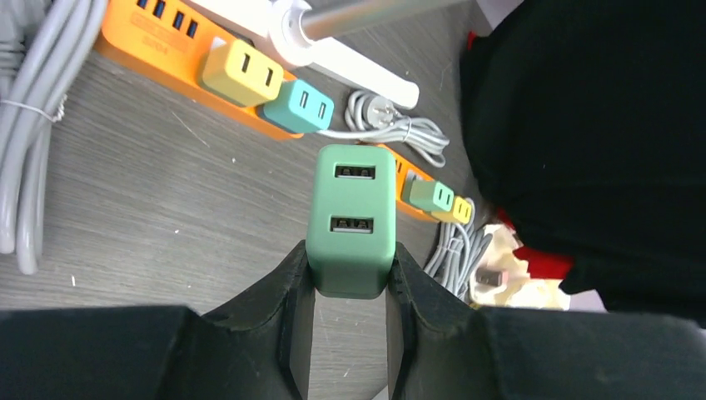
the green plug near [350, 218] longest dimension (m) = 0.05
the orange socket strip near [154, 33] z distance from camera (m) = 0.22
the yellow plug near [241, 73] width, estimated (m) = 0.05
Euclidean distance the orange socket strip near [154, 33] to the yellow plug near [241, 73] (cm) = 6
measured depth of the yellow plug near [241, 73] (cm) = 22
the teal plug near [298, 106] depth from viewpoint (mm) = 252
